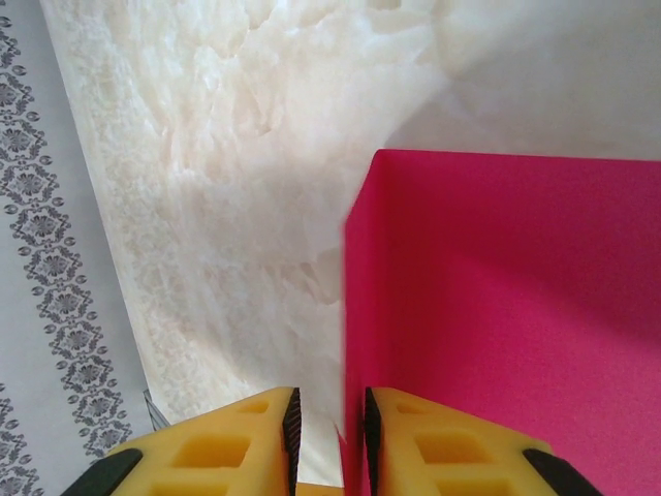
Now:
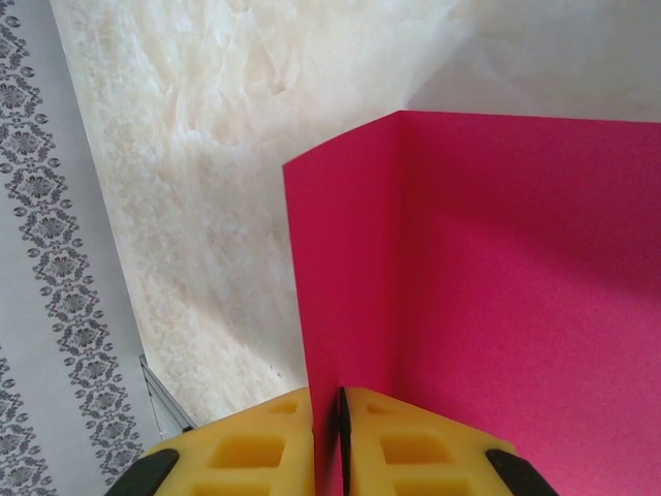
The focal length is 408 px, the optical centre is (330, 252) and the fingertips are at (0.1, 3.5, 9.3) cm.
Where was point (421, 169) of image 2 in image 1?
[401, 207]
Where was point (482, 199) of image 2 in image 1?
[460, 235]
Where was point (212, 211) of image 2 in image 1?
[207, 246]
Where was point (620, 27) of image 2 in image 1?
[576, 69]
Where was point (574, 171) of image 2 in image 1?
[545, 207]
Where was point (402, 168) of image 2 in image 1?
[382, 206]
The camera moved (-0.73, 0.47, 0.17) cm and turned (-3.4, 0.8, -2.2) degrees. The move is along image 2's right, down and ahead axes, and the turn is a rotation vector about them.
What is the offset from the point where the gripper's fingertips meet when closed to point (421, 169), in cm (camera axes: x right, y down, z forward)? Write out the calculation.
Match in image 1: (401, 207)
Lens distortion: small
Without the rotation = (401, 207) rotated by (3.4, -0.8, 2.2) degrees = (398, 185)
Parallax in x = 398 - 421 = -23 px
Pixels from centre = 398 - 330 = 68 px
Depth = (focal length * move right - pixels from centre * move ahead) / parallax = (408 * (-0.73) - 68 * 0.17) / (-23) = (-297.84 - 11.56) / (-23) = -309.4 / (-23) = 13.5 cm
Right of the camera = (x - centre x) * depth / focal length = (421 - 330) * 13.5 / 408 = 3.0 cm
Down from the camera = (y - centre y) * depth / focal length = (169 - 252) * 13.5 / 408 = -2.7 cm
From the fingertips = (right, down, depth) - fingertips = (3.0, -2.7, 13.5) - (0.1, 3.5, 9.3) = (2.9, -6.2, 4.2) cm
If I closed now, would that point be between the fingertips? no
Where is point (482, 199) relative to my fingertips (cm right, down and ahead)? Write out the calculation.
Match in image 1: (460, 235)
Lens distortion: small
Without the rotation = (460, 235) rotated by (3.4, -0.8, 2.2) degrees = (455, 216)
Parallax in x = 455 - 482 = -27 px
Pixels from centre = 455 - 330 = 125 px
Depth = (focal length * move right - pixels from centre * move ahead) / parallax = (408 * (-0.73) - 125 * 0.17) / (-27) = (-297.84 - 21.25) / (-27) = -319.09 / (-27) = 11.8 cm
Right of the camera = (x - centre x) * depth / focal length = (482 - 330) * 11.8 / 408 = 4.4 cm
Down from the camera = (y - centre y) * depth / focal length = (199 - 252) * 11.8 / 408 = -1.5 cm
From the fingertips = (right, down, depth) - fingertips = (4.4, -1.5, 11.8) - (0.1, 3.5, 9.3) = (4.3, -5.0, 2.5) cm
If I closed now, would that point be between the fingertips? no
